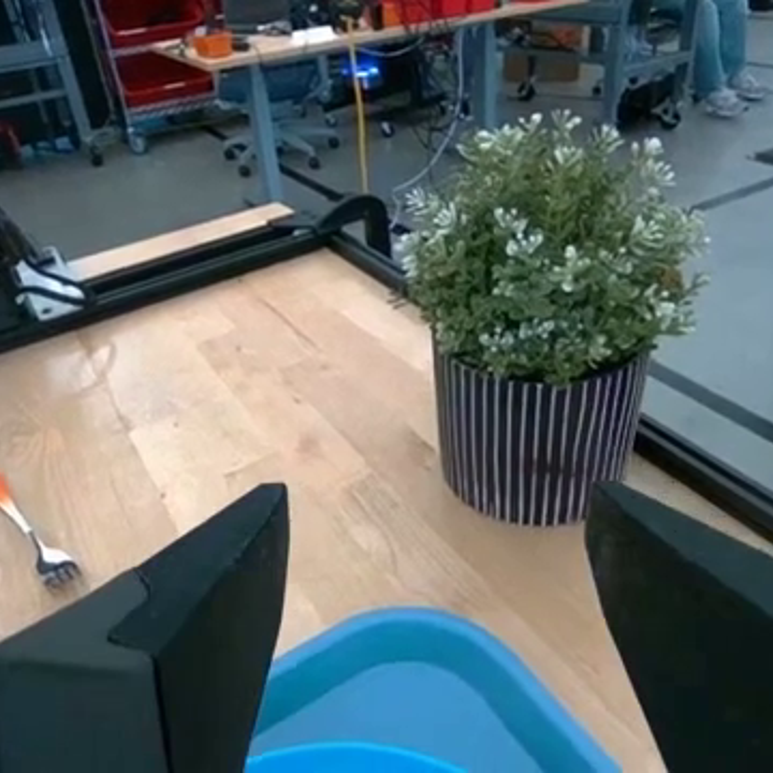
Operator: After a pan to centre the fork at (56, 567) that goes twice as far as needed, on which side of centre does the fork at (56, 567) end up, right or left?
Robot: right
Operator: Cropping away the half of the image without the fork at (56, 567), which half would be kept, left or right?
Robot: left
